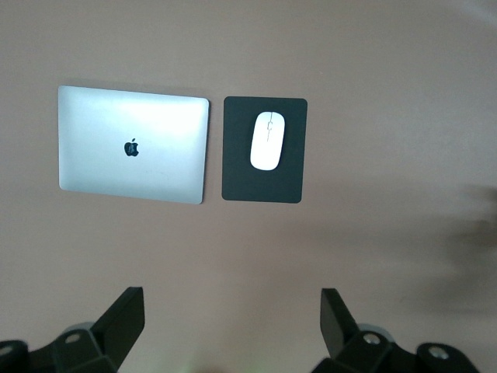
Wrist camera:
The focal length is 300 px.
- Should a rope on the silver laptop be pulled rightwards to centre it in the frame?
- yes
- Suppose the silver laptop leans over sideways onto the white mouse. Which side of the silver laptop should be propped, right or left, camera's view?
- right
- Comparing the white mouse with the silver laptop, is it an error to call the white mouse the smaller one?
- no
- A case fits the silver laptop snugly. Would there be room to spare if the white mouse were put in it instead?
- yes
